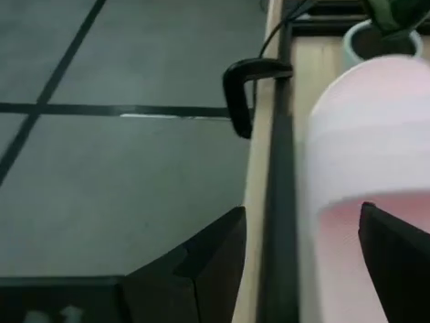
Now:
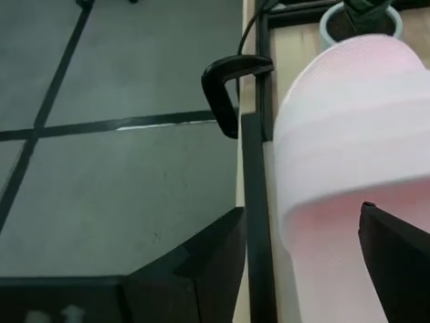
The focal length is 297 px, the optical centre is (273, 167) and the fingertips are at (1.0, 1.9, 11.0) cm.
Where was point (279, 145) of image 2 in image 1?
[308, 149]
